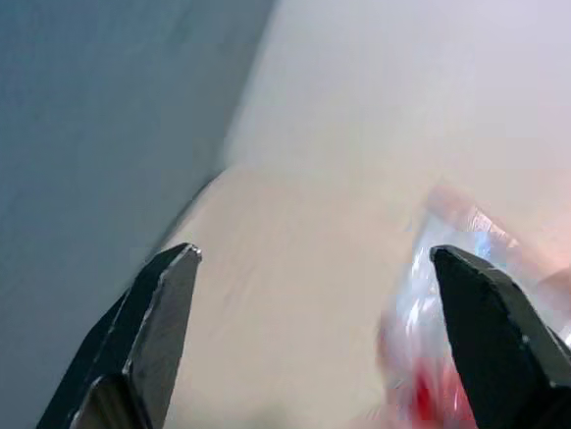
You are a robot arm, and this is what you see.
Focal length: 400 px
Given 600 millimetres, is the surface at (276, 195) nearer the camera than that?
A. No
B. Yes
A
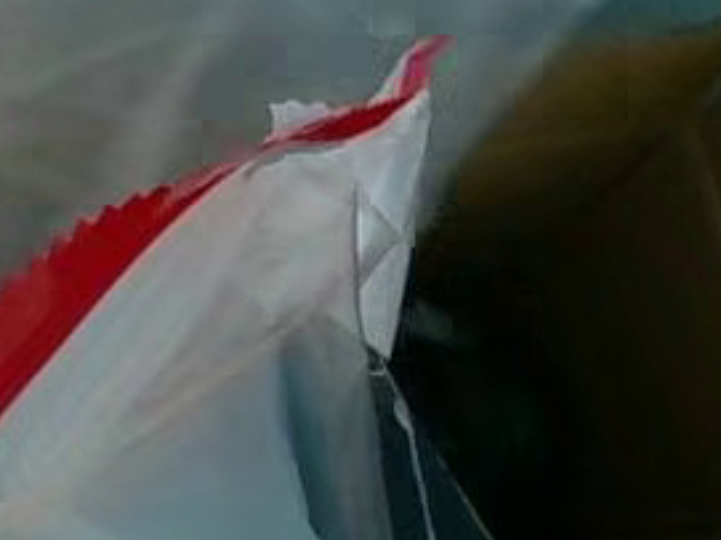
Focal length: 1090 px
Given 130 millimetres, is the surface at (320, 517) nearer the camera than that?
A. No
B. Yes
B
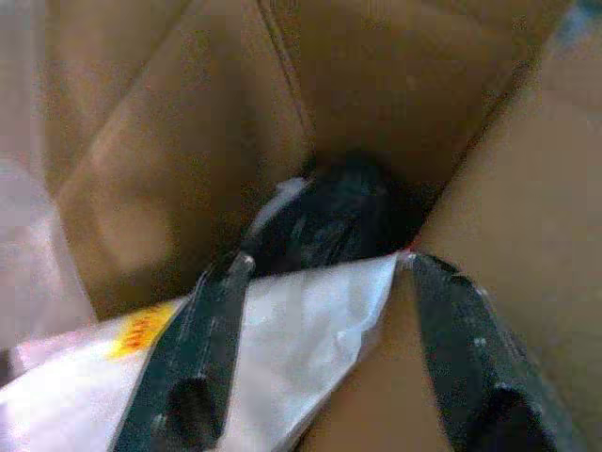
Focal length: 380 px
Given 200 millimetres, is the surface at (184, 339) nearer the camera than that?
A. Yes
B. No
A
